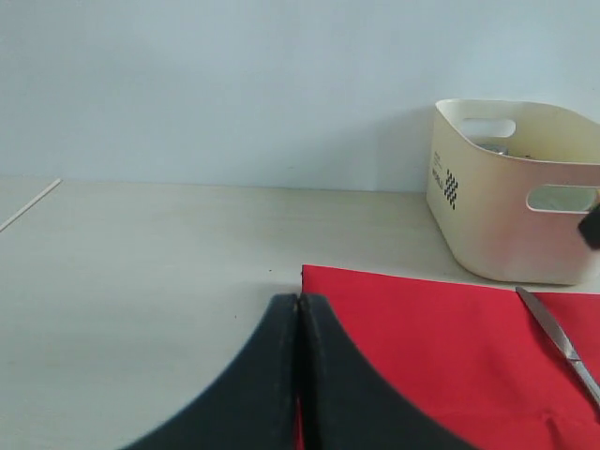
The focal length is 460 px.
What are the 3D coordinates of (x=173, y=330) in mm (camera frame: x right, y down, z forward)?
(-111, 113, 415)

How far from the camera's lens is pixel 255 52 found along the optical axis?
2.025 ft

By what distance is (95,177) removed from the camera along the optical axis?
702 mm

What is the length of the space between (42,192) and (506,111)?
659 mm

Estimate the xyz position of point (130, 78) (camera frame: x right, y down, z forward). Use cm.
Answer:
(-23.1, -17.4, 64.1)

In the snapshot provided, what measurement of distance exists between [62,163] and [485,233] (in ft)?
1.947

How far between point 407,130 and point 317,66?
0.515ft

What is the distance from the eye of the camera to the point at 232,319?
0.431 meters

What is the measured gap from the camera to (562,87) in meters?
0.628

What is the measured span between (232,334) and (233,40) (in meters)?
0.389

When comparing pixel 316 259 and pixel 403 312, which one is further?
pixel 316 259

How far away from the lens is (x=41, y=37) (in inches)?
24.49

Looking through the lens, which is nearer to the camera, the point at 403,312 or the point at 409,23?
the point at 403,312

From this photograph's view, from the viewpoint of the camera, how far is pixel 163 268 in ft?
1.634

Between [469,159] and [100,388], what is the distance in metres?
0.401

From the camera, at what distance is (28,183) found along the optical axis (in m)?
0.688

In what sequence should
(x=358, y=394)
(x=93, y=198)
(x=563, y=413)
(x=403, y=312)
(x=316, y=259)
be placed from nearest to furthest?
1. (x=358, y=394)
2. (x=563, y=413)
3. (x=403, y=312)
4. (x=316, y=259)
5. (x=93, y=198)

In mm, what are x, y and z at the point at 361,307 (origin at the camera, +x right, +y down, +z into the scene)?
(57, 93, 416)

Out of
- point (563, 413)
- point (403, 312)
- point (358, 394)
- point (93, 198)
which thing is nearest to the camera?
point (358, 394)

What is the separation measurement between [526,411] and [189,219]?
425mm

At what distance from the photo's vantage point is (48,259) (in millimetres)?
508

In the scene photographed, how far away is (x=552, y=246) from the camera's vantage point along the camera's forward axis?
46.9 cm

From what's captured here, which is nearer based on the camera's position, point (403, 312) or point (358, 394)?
point (358, 394)
